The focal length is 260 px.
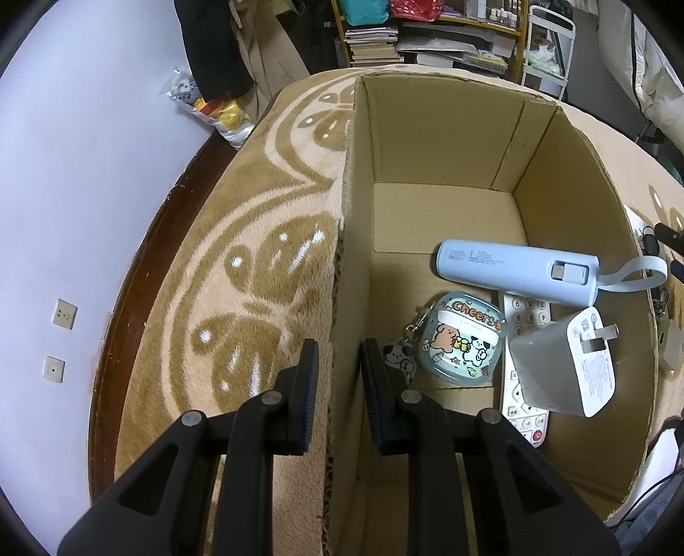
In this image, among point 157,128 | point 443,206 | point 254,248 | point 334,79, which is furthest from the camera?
point 157,128

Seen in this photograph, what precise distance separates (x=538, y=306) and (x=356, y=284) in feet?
0.445

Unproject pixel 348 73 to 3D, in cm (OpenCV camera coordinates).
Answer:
(1.9, -36.6, 36.5)

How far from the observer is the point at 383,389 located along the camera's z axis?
8.2 centimetres

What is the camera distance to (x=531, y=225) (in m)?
0.172

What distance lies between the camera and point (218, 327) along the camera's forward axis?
218 millimetres

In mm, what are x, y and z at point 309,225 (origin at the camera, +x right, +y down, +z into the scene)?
(-26, -50, 238)

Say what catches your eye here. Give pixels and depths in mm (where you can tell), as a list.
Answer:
- white remote [511, 393]: 132 mm
- rug [257, 274]: 231 mm
- white wall charger [560, 364]
- light blue power bank [517, 272]: 124 mm
- cardboard box [344, 257]: 87 mm
- cartoon earbud case [464, 338]: 143 mm

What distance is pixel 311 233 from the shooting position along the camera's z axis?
234mm

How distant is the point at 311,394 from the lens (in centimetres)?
8.4

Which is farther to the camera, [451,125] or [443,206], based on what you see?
[443,206]

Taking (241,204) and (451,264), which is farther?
(241,204)

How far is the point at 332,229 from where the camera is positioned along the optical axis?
229mm

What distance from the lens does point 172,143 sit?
2.594 feet

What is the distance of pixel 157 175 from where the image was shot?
78.9cm

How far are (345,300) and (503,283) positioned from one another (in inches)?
4.12

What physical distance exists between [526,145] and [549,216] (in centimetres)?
5.7

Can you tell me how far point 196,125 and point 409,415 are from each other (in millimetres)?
1223
